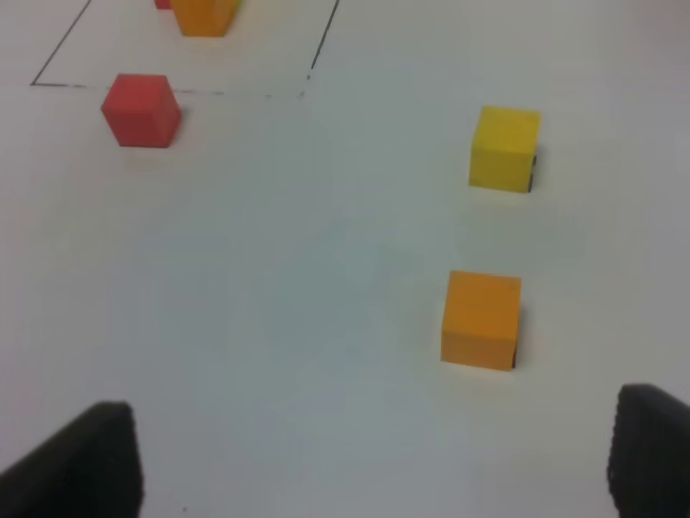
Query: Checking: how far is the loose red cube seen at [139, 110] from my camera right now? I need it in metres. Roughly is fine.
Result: About 0.46m from the camera.
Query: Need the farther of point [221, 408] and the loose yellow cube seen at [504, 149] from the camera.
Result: It's the loose yellow cube seen at [504, 149].
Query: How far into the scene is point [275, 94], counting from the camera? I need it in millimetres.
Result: About 531mm from the camera.
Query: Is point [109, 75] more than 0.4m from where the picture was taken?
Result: yep
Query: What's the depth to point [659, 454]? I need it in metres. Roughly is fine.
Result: 0.10m.
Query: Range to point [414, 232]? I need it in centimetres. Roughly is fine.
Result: 43cm, roughly.
